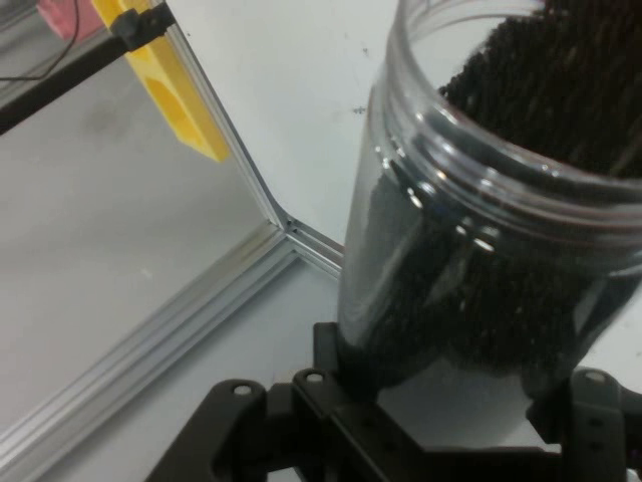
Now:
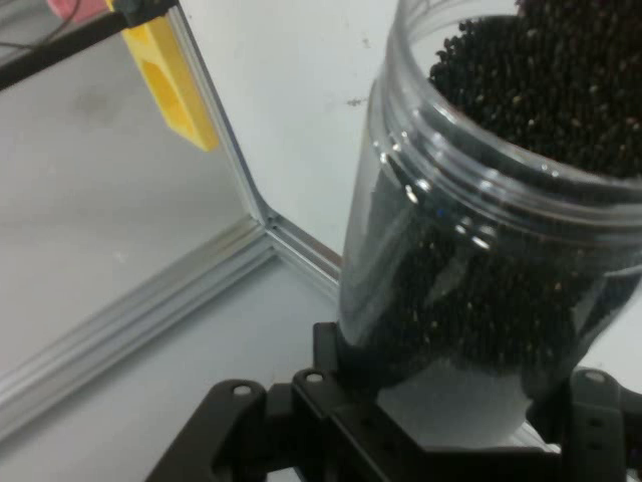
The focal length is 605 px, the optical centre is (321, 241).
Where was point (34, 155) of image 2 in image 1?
[52, 179]
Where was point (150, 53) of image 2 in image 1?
[154, 71]
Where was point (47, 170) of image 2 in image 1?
[66, 193]
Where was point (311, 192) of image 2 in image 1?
[326, 198]
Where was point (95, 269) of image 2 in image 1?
[122, 288]
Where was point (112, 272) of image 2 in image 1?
[139, 289]
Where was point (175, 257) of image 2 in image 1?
[198, 269]
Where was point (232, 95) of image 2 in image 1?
[238, 109]
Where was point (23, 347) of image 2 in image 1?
[60, 372]
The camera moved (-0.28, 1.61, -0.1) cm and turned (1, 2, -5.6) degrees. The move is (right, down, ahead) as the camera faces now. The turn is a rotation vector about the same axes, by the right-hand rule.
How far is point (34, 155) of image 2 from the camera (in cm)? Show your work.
Same point in image 1: (52, 179)
Lens distortion: small
Without the rotation = (52, 179) rotated by (-1, -2, 5.6) degrees = (34, 161)
Shift in y = 161 - 155 = 6 px, too small to triangulate
Estimated depth ≈ 130.0 cm
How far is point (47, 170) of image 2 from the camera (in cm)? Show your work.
Same point in image 1: (66, 193)
Lens distortion: small
Without the rotation = (66, 193) rotated by (-1, -2, 5.6) degrees = (47, 177)
Shift in y = 177 - 170 = 7 px, too small to triangulate
Estimated depth ≈ 125.5 cm
